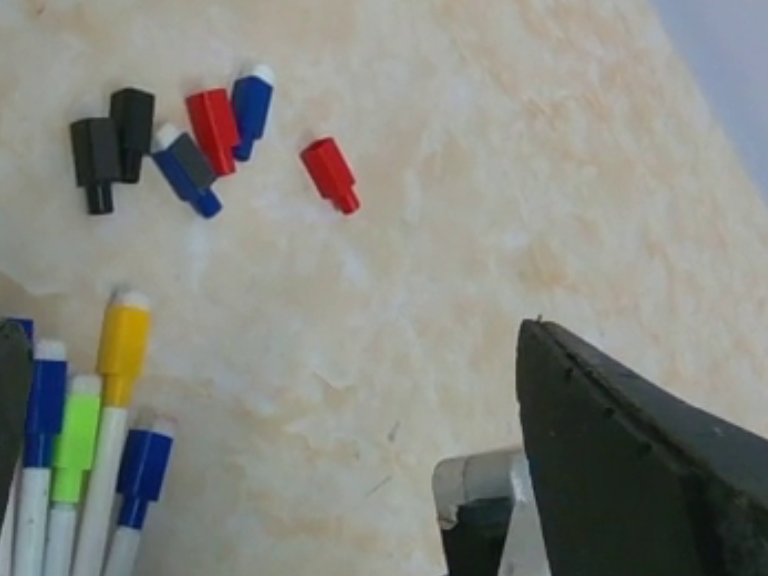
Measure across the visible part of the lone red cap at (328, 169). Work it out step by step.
True size ≈ 3.6 cm
Opposite edges: (314, 140), (350, 213)
Size in the image = √((350 − 314)² + (213 − 140)²) = 81 px
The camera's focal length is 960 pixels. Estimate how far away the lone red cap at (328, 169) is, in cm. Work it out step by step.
Distance from the camera = focal length × true size / size in the image = 960 × 3.6 / 81 = 42.7 cm
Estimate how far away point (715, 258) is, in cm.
69.0
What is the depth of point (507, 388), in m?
0.50
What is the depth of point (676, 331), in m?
0.63
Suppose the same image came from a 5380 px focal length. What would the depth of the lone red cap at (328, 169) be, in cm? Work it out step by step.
Distance from the camera = focal length × true size / size in the image = 5380 × 3.6 / 81 = 239.1 cm
